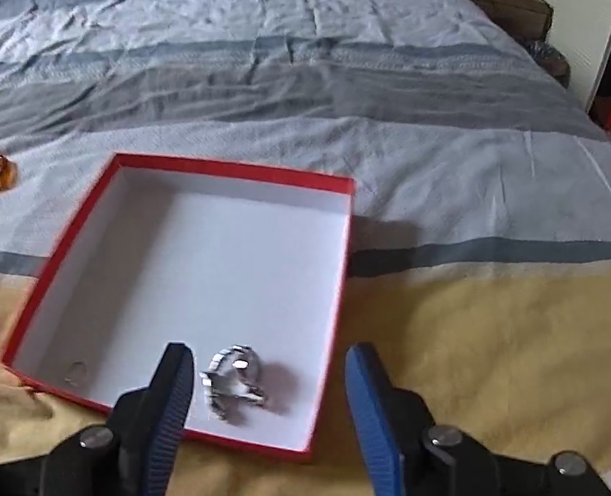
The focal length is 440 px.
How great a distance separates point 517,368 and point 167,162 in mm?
312

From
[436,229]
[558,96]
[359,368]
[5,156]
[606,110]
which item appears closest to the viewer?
[359,368]

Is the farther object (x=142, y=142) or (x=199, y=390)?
(x=142, y=142)

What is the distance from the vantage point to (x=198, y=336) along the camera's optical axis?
28.8 cm

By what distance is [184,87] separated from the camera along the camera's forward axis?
1.658ft

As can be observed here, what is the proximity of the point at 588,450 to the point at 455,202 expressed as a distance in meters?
0.236

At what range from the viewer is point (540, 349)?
0.902ft

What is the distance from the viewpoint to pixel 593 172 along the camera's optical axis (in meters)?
0.422

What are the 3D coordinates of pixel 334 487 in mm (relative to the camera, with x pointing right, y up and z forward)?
(18, -135, 220)

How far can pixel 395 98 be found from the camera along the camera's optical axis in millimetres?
499

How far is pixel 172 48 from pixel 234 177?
1.256 feet

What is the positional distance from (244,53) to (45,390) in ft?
1.678

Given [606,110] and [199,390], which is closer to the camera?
[199,390]

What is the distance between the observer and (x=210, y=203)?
362mm

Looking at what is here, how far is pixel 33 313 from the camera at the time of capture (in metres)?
0.259

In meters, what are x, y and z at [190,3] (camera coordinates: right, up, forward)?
(-0.225, 0.494, 0.760)

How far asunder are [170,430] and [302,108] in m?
0.431

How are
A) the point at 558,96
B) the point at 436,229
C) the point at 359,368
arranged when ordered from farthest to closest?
the point at 558,96
the point at 436,229
the point at 359,368

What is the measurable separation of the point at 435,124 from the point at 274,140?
0.185 metres

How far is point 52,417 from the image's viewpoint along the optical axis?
232 mm

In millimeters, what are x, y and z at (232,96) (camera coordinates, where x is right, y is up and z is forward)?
(-84, 178, 489)

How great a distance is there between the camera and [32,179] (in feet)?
1.263

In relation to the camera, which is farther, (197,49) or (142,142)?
(197,49)
